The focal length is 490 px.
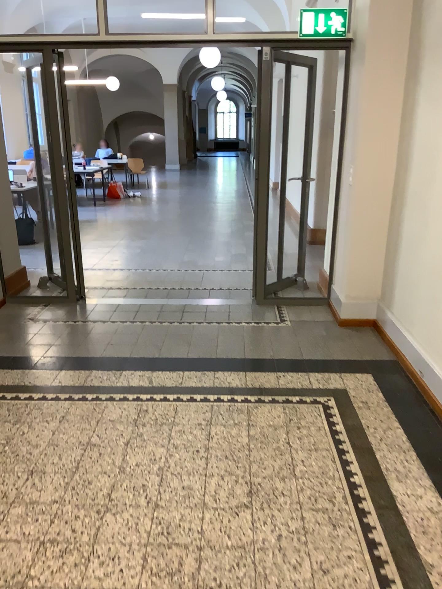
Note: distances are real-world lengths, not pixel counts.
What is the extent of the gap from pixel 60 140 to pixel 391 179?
2722 millimetres

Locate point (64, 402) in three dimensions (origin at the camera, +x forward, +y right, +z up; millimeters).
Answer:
(2836, -900, -663)

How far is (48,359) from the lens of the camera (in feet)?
11.0

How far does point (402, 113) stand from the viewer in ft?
11.0

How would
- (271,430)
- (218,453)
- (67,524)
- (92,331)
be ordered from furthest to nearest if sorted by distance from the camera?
(92,331), (271,430), (218,453), (67,524)

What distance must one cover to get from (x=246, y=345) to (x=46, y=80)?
2677 millimetres

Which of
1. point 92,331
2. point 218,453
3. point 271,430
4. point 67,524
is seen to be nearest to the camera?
point 67,524

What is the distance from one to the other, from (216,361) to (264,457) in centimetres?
105

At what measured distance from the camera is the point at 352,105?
3.66m

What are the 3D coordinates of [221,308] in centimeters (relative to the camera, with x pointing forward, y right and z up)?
(429, 1, -18)

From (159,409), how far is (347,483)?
110 centimetres

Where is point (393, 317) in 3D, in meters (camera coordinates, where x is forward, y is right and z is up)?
(3.54, 1.25, -0.21)

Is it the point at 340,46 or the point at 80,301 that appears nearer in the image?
the point at 340,46

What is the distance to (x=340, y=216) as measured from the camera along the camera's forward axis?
4.05 meters

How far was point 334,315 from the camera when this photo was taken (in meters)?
4.12

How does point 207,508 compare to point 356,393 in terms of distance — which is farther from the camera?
point 356,393

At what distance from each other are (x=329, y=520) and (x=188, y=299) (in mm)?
2771

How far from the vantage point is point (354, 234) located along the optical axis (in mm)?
3758

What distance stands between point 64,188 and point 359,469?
11.5ft

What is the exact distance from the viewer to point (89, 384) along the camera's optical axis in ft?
9.96

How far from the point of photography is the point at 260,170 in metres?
4.08

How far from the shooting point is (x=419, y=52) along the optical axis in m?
3.09

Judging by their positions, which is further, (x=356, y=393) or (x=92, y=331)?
(x=92, y=331)
